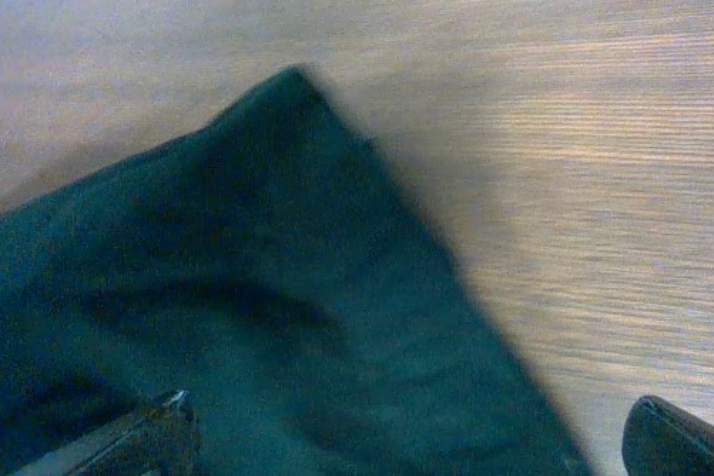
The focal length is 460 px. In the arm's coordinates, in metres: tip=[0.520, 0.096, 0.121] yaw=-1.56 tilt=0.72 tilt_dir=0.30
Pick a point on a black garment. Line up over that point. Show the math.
Black garment: pixel (230, 272)
Going straight down, the gripper lands at: (479, 389)
Error right in the image: about -0.134 m
Error up in the image: about 0.060 m
Image right, in the arm's axes = (cos(yaw), sin(yaw)) = (cos(-1.56), sin(-1.56)) = (0.011, -1.000)
Image up, in the arm's axes = (-sin(yaw), cos(yaw)) = (1.000, 0.011)
Move = error right * image right + error up * image up = -0.134 * (0.011, -1.000) + 0.060 * (1.000, 0.011) = (0.059, 0.135) m
Target = tip + move = (0.520, 0.096) + (0.059, 0.135) = (0.579, 0.231) m
Length of the move = sqrt(0.059^2 + 0.135^2) = 0.147 m
Lined up already (within 0.02 m)? 0.147 >= 0.02, so no
